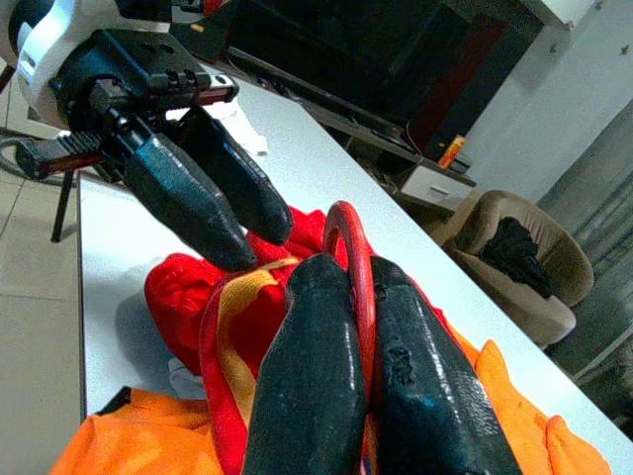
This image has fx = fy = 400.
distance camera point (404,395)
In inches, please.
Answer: That's 2.2 inches.
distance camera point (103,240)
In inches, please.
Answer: That's 15.1 inches.
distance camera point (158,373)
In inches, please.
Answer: That's 11.8 inches.
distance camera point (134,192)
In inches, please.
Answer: That's 6.0 inches.
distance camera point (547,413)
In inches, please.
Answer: That's 21.1 inches.
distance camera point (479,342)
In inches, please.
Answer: That's 23.7 inches.
